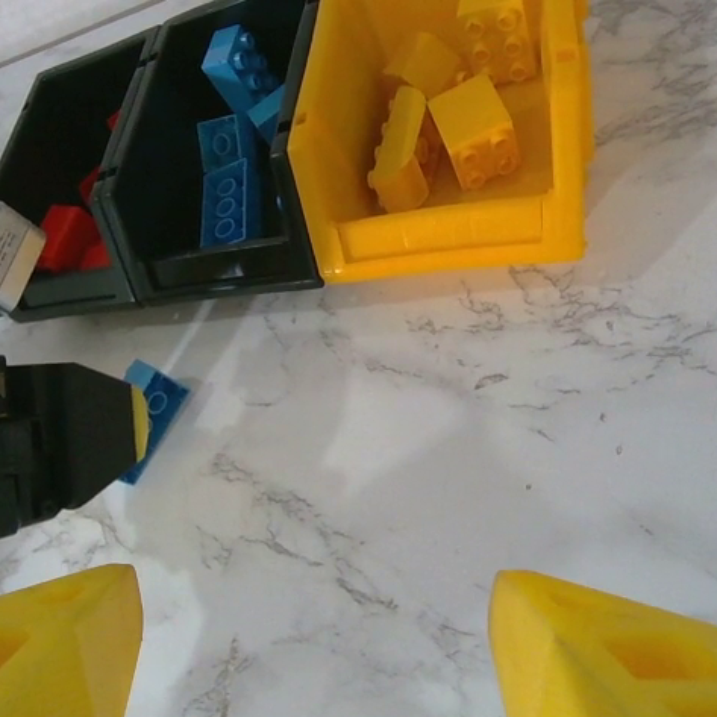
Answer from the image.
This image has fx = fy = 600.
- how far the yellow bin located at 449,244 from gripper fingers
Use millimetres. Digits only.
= 203
